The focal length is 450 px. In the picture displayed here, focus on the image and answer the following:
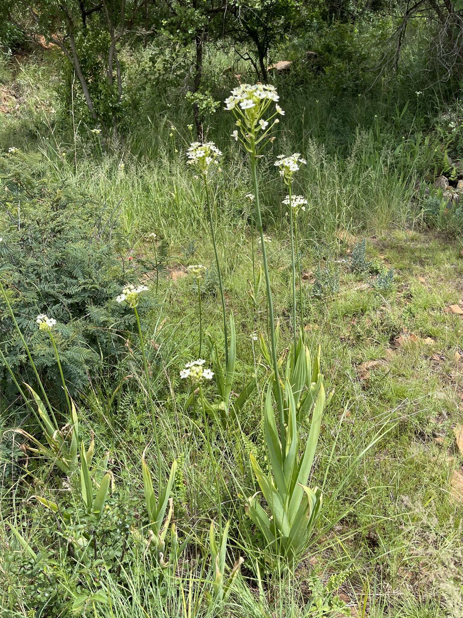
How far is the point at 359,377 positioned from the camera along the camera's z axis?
98.3 inches

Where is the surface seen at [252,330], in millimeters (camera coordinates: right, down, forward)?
(129, 131, 2758)

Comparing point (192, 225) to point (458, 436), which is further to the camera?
point (192, 225)

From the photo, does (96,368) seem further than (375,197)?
No

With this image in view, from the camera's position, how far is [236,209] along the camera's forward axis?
156 inches

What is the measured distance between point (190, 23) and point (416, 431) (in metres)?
4.34

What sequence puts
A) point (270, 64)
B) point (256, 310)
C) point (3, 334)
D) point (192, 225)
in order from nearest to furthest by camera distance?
1. point (3, 334)
2. point (256, 310)
3. point (192, 225)
4. point (270, 64)

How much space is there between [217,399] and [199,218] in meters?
2.16

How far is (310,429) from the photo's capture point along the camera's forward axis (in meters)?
1.53

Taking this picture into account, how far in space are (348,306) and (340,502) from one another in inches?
58.7

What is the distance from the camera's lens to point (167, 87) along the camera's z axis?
611cm

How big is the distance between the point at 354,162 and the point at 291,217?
2.88m

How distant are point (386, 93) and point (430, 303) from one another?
11.2 ft

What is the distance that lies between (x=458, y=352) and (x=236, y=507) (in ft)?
5.48

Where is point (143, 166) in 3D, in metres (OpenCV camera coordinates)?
(-0.92, -1.48, 4.71)

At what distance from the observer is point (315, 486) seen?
1.61 metres

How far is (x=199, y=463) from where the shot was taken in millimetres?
1930

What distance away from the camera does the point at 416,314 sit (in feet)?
9.66

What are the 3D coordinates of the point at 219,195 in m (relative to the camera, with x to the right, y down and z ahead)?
(-0.11, -1.05, 4.20)

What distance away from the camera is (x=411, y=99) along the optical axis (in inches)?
204

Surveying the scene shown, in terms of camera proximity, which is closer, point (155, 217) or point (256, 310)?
point (256, 310)

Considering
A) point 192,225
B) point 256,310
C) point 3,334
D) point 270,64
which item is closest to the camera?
point 3,334

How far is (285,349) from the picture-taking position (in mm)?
2398
